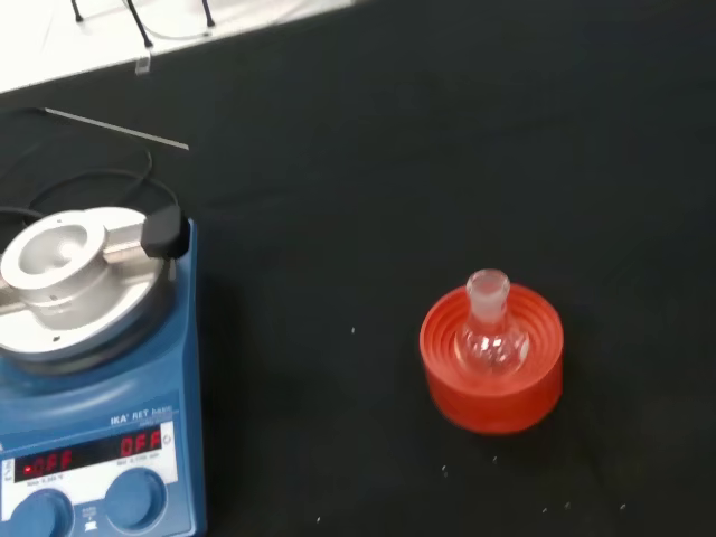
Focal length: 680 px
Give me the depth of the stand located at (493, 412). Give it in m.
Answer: 0.440 m
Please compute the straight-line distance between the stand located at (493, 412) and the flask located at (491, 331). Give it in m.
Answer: 0.051 m
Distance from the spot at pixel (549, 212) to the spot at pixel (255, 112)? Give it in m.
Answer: 0.368 m
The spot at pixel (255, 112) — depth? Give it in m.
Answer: 0.787 m
